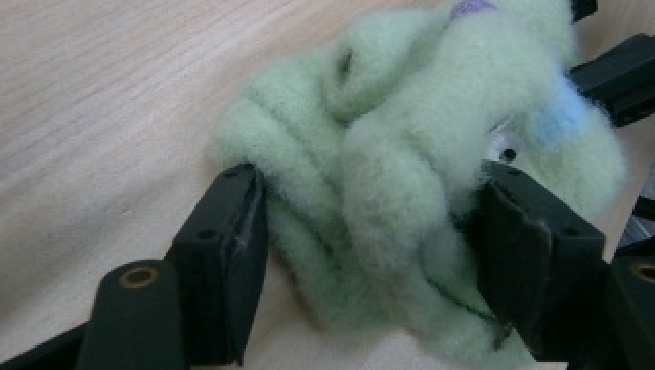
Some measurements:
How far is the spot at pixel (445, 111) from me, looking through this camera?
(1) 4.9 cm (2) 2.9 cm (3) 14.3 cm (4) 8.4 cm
(4)
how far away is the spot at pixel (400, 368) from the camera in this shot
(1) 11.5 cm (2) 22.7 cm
(1)
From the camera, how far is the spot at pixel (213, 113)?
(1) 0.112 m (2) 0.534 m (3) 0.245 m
(1)
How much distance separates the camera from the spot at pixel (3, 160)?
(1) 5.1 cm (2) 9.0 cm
(2)
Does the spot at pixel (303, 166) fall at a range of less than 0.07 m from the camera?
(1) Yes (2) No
(2)
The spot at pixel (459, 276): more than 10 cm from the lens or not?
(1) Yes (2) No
(2)
